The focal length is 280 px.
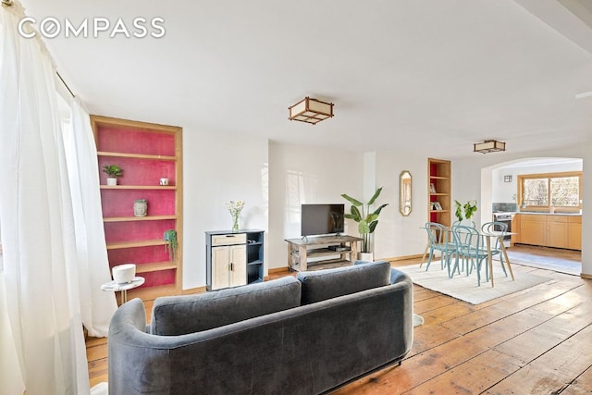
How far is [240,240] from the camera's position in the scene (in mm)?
4027

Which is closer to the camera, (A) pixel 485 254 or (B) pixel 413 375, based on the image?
(B) pixel 413 375

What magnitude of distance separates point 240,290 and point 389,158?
5.15m

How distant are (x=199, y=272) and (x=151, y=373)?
111 inches

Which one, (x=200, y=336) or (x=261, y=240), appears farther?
(x=261, y=240)

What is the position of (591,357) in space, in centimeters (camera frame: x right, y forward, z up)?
(253, 239, -137)

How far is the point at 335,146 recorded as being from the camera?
17.6 ft

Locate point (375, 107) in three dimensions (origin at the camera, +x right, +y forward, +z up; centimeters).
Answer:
(84, 295, 95)

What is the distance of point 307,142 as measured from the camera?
4.96 m

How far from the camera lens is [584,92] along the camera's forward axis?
247cm

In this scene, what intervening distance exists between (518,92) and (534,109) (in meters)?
0.75

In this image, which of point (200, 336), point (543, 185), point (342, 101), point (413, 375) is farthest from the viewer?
point (543, 185)

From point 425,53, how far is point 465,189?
599 centimetres

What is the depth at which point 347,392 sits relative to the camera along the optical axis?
1982 millimetres

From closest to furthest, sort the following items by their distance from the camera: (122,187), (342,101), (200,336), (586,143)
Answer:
(200,336)
(342,101)
(122,187)
(586,143)

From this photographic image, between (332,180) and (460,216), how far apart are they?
10.5ft

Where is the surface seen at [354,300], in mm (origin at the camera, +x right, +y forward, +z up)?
(408, 1941, -714)

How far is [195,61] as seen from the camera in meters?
1.96

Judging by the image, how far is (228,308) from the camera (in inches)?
65.6

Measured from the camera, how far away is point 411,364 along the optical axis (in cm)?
229

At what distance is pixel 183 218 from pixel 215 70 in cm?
239

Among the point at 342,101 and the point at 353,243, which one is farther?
the point at 353,243

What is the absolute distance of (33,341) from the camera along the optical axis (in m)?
1.45
